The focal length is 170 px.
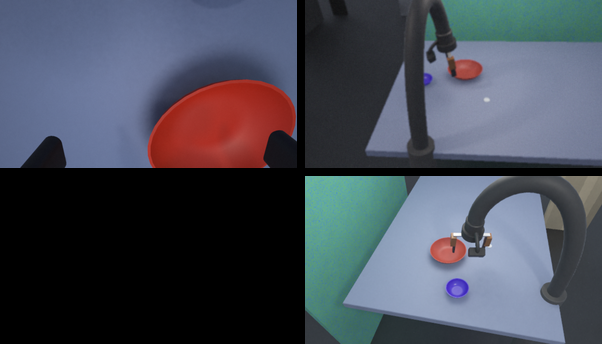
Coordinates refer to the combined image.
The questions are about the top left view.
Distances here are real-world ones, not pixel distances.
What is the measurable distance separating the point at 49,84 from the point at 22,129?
0.232 feet

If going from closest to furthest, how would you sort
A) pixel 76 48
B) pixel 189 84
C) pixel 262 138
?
pixel 76 48
pixel 189 84
pixel 262 138

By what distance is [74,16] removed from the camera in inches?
5.54

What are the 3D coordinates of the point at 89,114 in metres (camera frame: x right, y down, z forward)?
(-0.066, 0.034, 0.190)

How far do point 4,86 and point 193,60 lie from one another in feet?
0.605

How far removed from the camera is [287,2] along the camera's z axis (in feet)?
0.494

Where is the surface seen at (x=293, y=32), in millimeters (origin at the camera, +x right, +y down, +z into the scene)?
(139, -49, 165)

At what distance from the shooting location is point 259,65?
179 millimetres

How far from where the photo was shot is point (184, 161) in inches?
8.73

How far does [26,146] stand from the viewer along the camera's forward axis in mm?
204

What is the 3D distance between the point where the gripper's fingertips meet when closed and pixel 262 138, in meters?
0.176

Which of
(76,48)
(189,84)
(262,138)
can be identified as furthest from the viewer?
(262,138)

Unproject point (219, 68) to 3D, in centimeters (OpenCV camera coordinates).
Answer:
(7.3, -1.6, 17.6)

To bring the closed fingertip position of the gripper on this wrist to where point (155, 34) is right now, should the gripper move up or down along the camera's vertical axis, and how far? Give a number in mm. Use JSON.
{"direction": "up", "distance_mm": 78}

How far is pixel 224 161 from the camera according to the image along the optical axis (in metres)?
0.226

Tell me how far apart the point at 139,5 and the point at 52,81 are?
10.9 centimetres

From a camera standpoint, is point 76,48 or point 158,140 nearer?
point 76,48

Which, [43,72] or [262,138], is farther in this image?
[262,138]

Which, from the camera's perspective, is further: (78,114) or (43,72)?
(78,114)

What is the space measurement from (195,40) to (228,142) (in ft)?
0.484

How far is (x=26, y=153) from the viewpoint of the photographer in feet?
0.688

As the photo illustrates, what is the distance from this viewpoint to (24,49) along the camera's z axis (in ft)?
0.491

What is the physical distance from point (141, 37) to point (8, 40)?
0.112 metres

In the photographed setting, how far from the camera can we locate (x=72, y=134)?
201 millimetres

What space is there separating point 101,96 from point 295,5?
0.200 metres

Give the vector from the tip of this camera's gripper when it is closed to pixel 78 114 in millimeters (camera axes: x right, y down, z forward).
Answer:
(-86, 0, 99)

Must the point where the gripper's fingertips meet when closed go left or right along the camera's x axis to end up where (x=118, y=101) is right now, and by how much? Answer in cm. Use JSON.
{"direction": "left", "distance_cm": 4.2}
